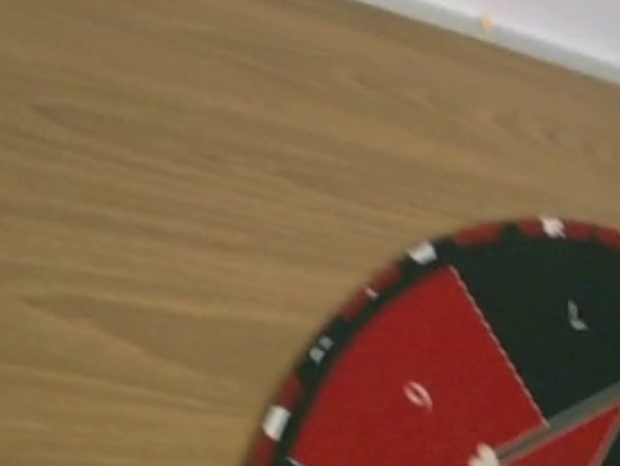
**Question:** Assess if the point at (465, 324) is at a larger distance from the camera than the point at (71, 299).
**Answer:** Yes

**Question:** Assess if the point at (555, 98) is at a larger distance from the camera than the point at (105, 283).
**Answer:** Yes

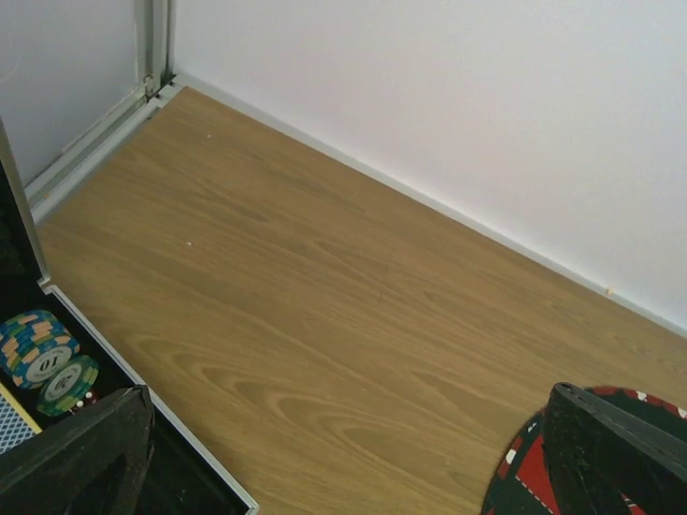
**Question:** Assess if the point at (186, 455) is at a larger distance from the camera than the point at (528, 370).
**Answer:** No

**Question:** Assess if the point at (536, 87) is at a larger distance from the camera than the point at (503, 288).
**Answer:** No

